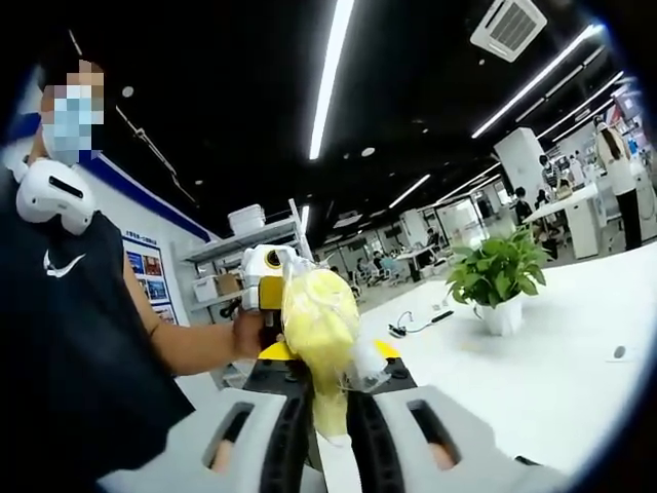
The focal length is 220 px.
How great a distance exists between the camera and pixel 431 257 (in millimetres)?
5247

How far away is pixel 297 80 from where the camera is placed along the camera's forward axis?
1.644 meters

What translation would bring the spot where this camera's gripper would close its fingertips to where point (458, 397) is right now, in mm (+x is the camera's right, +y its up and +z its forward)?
(296, -319, 222)

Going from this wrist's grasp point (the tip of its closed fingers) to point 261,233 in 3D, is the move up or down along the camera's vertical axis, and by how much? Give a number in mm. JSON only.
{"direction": "up", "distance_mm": 148}

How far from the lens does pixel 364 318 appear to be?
1.457 metres

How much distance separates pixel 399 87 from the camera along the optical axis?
6.672ft

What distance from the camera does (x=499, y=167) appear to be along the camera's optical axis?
413.1 centimetres

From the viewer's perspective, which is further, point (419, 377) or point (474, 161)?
point (474, 161)

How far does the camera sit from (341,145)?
118.88 inches

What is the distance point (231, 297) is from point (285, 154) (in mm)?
2029

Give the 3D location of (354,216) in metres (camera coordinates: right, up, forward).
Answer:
(0.684, 0.733, 6.012)

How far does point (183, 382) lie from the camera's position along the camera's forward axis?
131.3 centimetres

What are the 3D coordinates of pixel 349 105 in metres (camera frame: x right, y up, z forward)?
(0.232, 1.643, 2.218)

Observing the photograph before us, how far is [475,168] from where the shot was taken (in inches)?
183.23

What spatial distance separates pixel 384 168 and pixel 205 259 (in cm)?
364.1

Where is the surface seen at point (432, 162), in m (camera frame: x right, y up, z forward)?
(2.341, 1.820, 4.322)

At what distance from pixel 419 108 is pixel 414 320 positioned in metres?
2.885

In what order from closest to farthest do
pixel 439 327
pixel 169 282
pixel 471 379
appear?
1. pixel 471 379
2. pixel 439 327
3. pixel 169 282

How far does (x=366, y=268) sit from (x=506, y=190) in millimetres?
4506

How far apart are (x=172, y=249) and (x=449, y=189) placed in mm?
6178

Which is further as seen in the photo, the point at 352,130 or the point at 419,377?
the point at 352,130

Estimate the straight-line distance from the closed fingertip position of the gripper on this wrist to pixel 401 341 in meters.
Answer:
0.864

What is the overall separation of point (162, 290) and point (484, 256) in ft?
7.756

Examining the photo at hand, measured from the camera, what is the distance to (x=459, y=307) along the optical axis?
34.96 inches

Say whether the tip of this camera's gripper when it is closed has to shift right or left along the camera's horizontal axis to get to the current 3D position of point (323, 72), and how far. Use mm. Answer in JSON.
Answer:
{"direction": "left", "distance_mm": 66}

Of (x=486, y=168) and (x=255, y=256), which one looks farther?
(x=486, y=168)

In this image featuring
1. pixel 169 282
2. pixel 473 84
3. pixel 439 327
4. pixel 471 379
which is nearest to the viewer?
pixel 471 379
